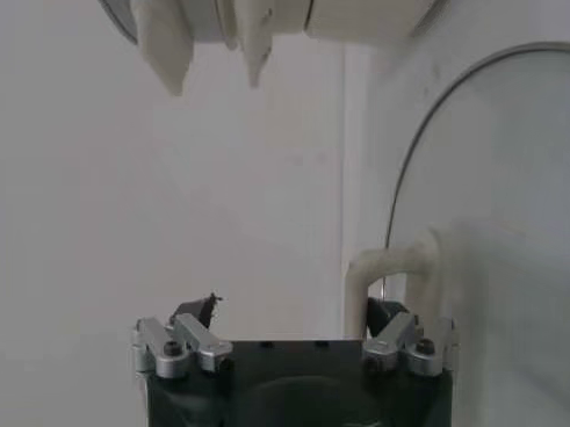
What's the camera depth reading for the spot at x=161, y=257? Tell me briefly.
54.2 cm, roughly.
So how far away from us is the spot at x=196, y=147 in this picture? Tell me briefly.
Looks like 54.1 cm.
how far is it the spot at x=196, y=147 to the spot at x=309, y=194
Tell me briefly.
~17.5 cm
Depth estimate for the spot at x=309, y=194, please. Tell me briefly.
Somewhere near 56.2 cm.
